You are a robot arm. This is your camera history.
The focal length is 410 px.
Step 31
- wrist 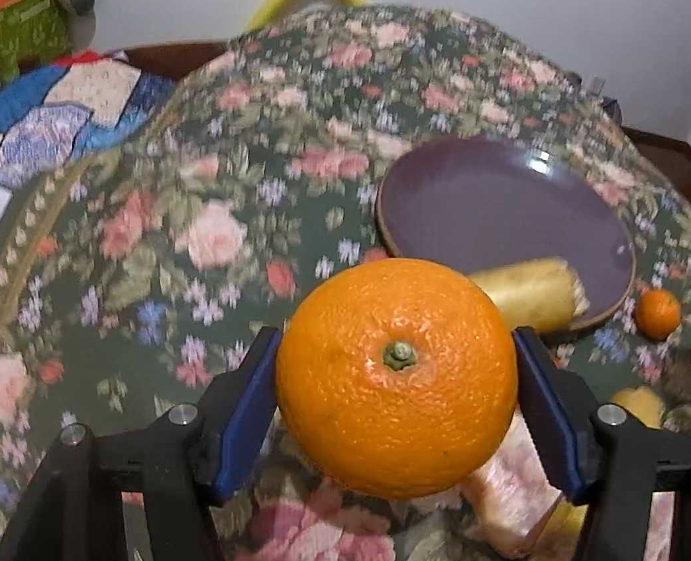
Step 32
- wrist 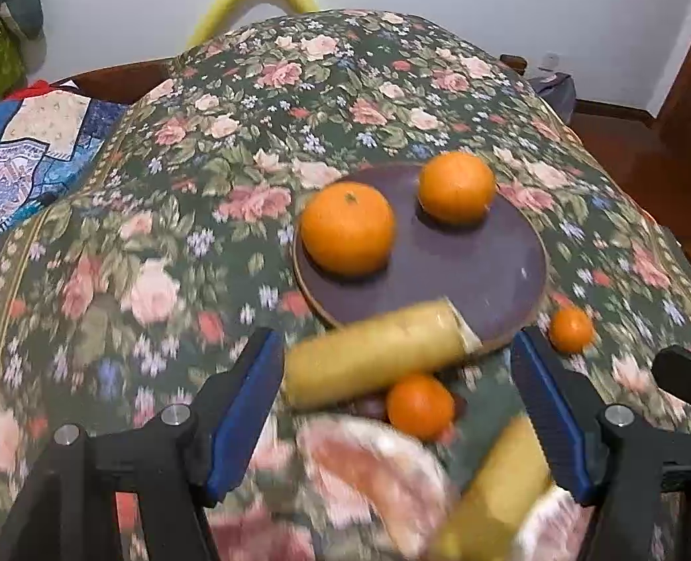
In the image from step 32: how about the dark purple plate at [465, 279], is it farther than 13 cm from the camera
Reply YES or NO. YES
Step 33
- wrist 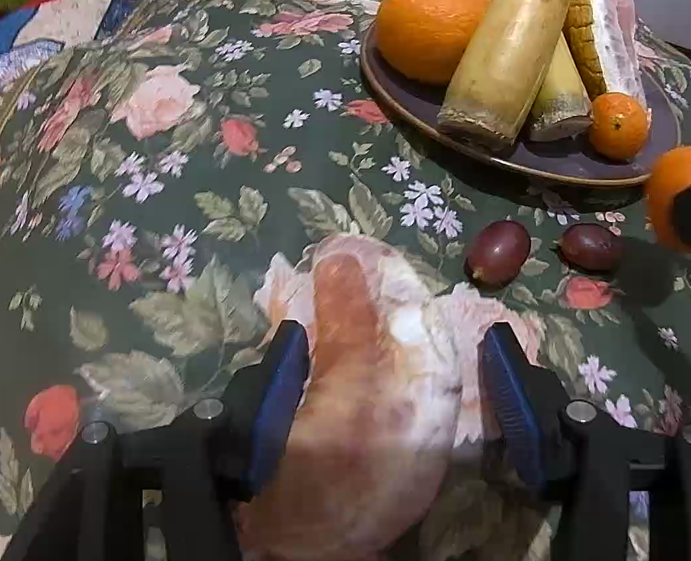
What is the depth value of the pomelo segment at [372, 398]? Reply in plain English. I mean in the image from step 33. Depth: 9.8 cm.
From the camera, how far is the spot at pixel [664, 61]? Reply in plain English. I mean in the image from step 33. Approximately 24.5 cm.
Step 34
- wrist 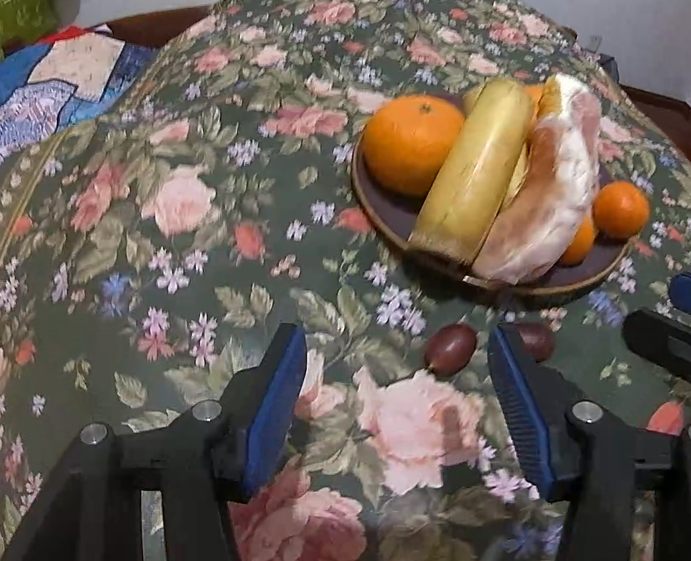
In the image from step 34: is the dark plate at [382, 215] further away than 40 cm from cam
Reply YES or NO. NO
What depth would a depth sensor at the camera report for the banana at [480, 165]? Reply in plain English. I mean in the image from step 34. Close to 18.3 cm.
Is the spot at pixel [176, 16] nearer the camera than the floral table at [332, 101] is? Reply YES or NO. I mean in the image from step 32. NO
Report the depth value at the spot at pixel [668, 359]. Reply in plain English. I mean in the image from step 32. Somewhere near 11.2 cm.
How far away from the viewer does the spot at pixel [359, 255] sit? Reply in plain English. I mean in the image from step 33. 12.5 cm or so.
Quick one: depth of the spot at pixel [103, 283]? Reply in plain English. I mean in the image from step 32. Around 25.7 cm.
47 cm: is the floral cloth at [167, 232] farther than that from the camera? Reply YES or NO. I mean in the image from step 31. NO
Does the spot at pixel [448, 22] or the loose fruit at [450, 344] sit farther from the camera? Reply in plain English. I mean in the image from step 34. The spot at pixel [448, 22], I'd say.
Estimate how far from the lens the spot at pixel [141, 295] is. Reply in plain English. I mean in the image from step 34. It's about 18.2 cm away.
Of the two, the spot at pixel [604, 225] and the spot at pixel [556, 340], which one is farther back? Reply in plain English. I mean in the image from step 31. That would be the spot at pixel [604, 225].
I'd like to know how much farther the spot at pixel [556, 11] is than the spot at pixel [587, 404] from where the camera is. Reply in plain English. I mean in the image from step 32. Around 120.1 cm deeper.
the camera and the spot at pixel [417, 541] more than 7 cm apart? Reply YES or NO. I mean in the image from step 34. YES
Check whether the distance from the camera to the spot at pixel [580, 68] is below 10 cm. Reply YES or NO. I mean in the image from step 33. NO
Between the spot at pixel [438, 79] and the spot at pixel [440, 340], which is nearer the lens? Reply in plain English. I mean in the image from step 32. The closer one is the spot at pixel [440, 340].
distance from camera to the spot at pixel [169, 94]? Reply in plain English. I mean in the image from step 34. Roughly 38.7 cm from the viewpoint.
